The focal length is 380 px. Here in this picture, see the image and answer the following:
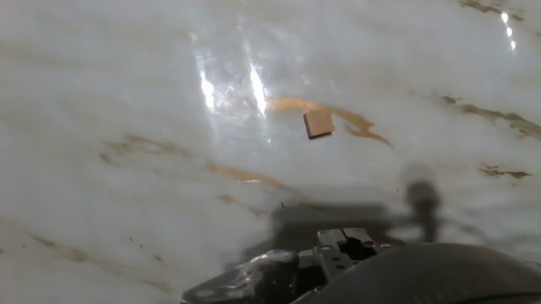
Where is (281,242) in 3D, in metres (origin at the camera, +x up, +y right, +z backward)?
(-0.074, 0.004, -0.322)

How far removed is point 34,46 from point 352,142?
277 millimetres

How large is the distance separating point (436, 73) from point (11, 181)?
14.45 inches

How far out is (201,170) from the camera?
12.67 inches

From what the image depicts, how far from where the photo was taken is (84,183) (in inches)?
12.55

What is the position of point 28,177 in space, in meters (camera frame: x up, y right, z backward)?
(-0.019, -0.204, -0.317)

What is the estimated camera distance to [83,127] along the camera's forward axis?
319 mm

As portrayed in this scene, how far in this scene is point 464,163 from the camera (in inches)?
12.94

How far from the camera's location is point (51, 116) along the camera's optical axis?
0.319m

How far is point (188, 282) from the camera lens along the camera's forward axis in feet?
1.047

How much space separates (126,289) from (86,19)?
0.226 meters

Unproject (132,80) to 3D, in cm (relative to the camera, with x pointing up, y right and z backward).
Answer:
(6.2, -12.0, -32.1)

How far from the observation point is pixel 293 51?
0.325 metres

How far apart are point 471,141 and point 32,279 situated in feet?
1.263

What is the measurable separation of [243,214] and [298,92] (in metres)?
0.113

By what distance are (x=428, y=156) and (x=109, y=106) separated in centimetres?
27.3

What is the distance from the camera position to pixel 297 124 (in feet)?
1.065

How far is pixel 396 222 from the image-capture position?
326mm
